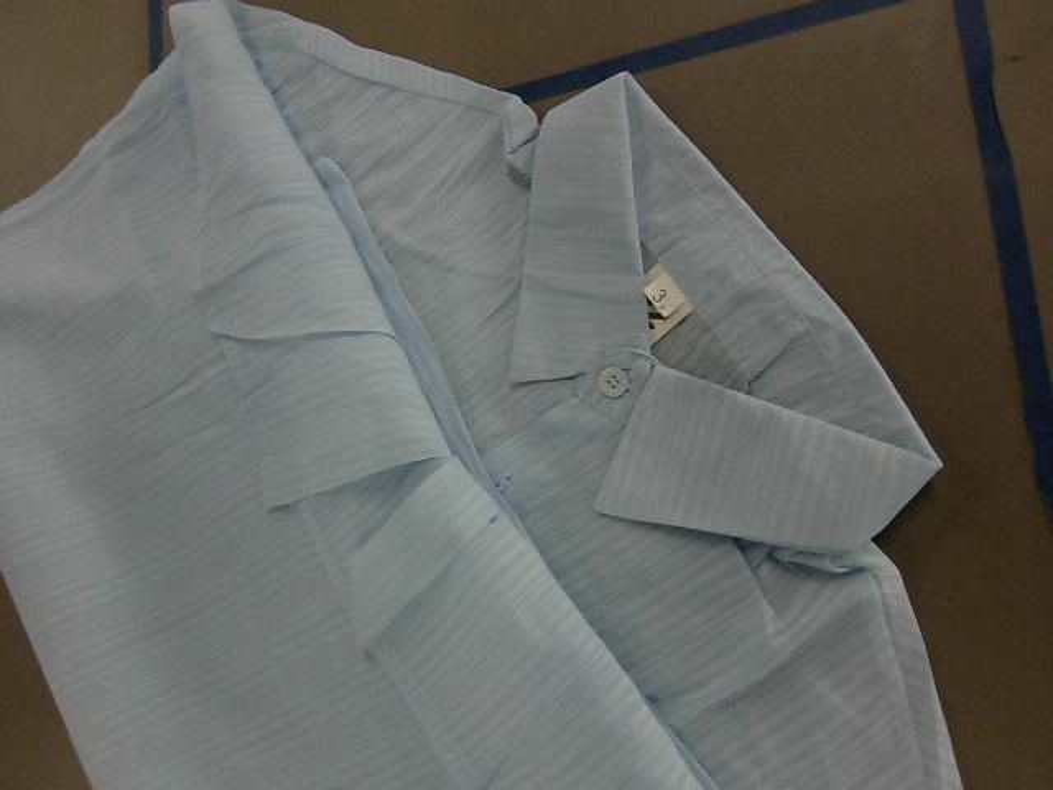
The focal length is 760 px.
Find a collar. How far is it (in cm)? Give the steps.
Position in the image: (802, 460)
Opposite edges: (531, 196), (842, 550)
Span in pixels = sqrt((842 - 531)^2 + (550 - 196)^2) = 471 px
Actual span ≈ 18.4 cm
Depth = focal length * actual span / span in pixels = 760 * 18.4 / 471 = 29.7 cm
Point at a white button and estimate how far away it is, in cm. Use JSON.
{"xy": [612, 379], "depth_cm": 30.3}
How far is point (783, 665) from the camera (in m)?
0.270
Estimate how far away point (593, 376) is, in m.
0.306
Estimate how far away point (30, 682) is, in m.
0.394
